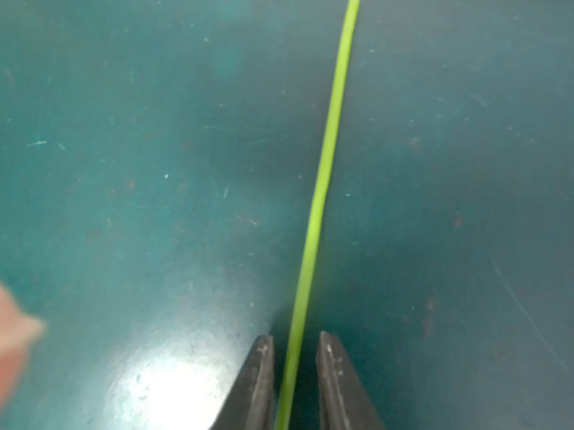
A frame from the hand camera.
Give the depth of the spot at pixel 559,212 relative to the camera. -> around 9.9 centimeters
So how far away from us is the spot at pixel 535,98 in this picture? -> around 10.4 centimeters
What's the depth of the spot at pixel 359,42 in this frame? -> around 11.2 centimeters
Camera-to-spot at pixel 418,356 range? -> around 9.8 centimeters
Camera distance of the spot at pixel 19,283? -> around 11.2 centimeters
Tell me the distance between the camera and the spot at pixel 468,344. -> around 9.7 centimeters
